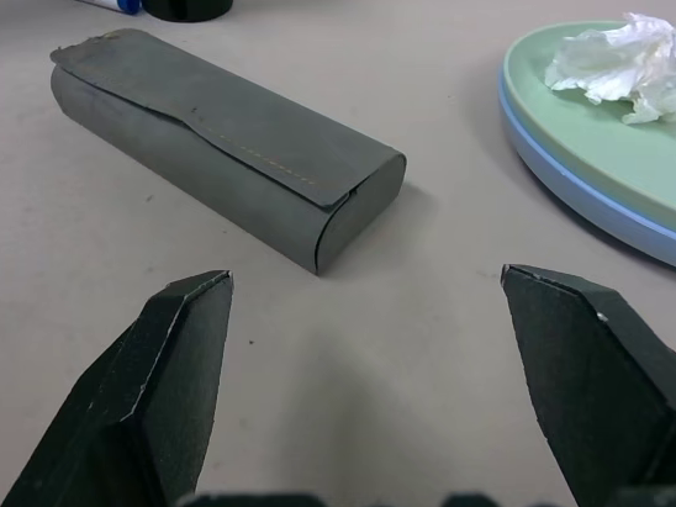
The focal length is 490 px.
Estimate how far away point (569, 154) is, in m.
0.17
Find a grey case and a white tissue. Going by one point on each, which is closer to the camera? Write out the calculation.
Grey case: at (300, 179), depth ≈ 16.0 cm
White tissue: at (634, 62), depth ≈ 21.3 cm
Compare the depths: 16.0 < 21.3
Closer to the camera: grey case
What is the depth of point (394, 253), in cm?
18.0
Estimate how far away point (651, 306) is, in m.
0.17
